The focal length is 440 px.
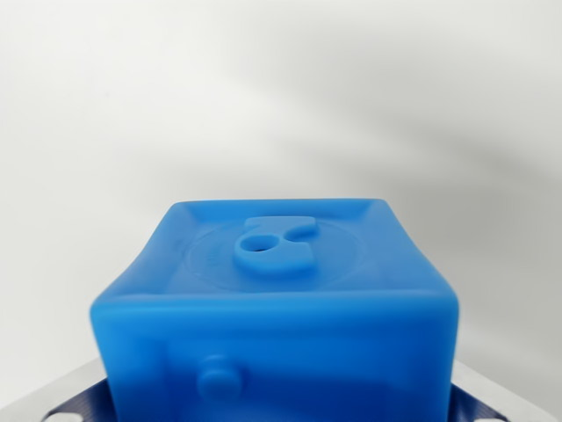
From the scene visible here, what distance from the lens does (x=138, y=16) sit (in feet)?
0.750

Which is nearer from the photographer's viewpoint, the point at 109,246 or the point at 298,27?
the point at 298,27

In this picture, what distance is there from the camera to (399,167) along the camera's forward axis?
252 mm

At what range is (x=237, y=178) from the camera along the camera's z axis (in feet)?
0.830

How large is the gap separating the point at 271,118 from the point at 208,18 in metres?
0.059

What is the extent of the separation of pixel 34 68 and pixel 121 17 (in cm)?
5.4

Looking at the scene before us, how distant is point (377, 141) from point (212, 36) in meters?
0.104

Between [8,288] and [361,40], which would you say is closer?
[361,40]

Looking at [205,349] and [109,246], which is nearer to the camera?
[205,349]

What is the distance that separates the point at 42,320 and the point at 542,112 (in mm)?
316

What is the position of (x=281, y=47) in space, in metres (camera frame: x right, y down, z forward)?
(-0.003, -0.086, 0.233)

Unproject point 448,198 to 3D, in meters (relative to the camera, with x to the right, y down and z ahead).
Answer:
(0.092, -0.008, 0.257)

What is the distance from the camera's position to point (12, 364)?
0.287 meters

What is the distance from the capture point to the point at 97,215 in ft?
0.848

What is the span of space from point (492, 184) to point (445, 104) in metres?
0.054

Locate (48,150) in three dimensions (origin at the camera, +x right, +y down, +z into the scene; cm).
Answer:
(-13.2, -3.4, 24.8)

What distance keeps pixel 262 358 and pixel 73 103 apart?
217mm

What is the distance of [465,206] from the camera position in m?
0.258

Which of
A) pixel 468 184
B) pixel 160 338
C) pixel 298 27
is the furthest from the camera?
pixel 468 184

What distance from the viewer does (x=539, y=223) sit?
26.2 centimetres

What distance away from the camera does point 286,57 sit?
0.770 feet

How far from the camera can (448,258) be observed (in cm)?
26.7

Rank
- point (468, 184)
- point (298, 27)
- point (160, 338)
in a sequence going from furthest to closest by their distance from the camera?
point (468, 184), point (298, 27), point (160, 338)
